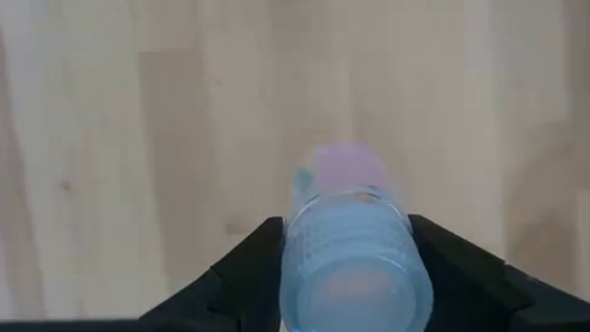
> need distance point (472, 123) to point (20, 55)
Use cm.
31.6
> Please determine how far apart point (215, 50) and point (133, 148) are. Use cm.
8.9
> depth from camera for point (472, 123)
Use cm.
25.0
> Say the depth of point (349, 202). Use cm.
8.7
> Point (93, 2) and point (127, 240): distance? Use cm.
16.7
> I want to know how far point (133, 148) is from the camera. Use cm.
27.4
